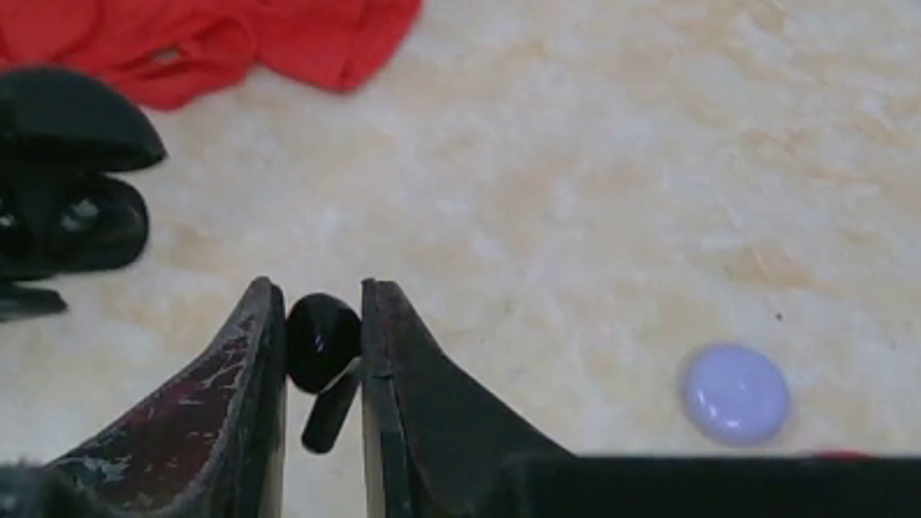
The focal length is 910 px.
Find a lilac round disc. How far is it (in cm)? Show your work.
Position in the image: (736, 396)
Edges: (683, 382), (786, 408)
Size in pixels = √((786 − 683)² + (408 − 382)²) = 106 px
True size ≈ 4.8 cm
Distance = focal length × true size ÷ size in pixels = 910 × 4.8 ÷ 106 = 41.2 cm
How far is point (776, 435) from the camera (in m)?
0.44
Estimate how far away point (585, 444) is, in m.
0.44
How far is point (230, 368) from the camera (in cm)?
10.3
